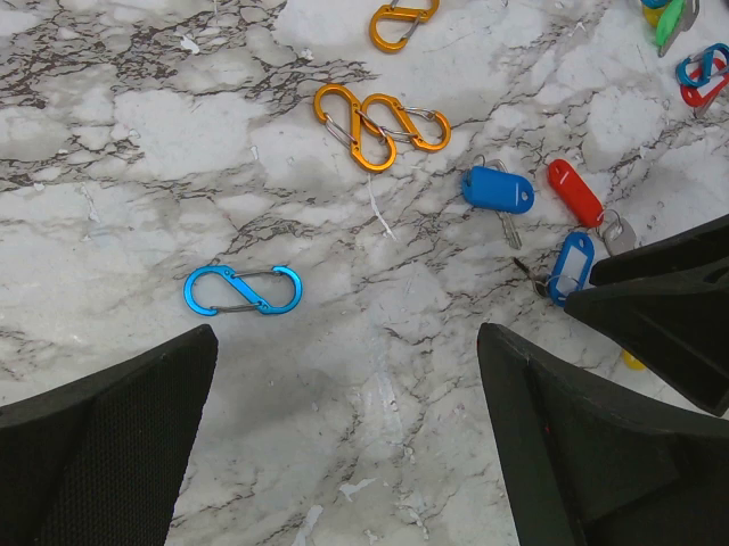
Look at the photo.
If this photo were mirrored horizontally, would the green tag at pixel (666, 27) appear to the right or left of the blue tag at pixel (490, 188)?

left

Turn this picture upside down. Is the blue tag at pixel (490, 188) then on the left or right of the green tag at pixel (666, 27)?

right

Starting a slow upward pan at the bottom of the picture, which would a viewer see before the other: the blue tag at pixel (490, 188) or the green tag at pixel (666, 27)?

the blue tag

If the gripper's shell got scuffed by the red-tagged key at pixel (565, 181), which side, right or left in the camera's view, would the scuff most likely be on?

right

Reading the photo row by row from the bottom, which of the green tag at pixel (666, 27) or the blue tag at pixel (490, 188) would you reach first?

the blue tag

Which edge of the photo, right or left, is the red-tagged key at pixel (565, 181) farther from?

left

